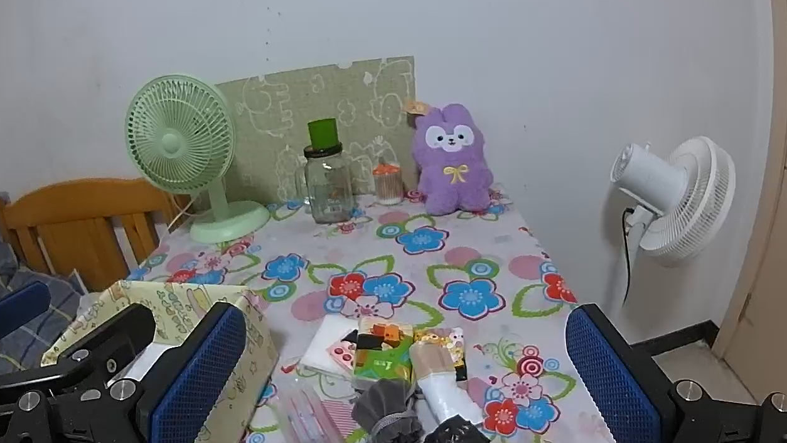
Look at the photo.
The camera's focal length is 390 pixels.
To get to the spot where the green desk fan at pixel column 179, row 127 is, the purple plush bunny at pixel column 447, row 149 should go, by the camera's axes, 44 centimeters left, 3 centimeters up and 15 centimeters back.
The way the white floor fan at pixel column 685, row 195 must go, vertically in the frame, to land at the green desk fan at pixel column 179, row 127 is up.
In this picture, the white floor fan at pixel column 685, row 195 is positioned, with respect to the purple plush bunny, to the right.
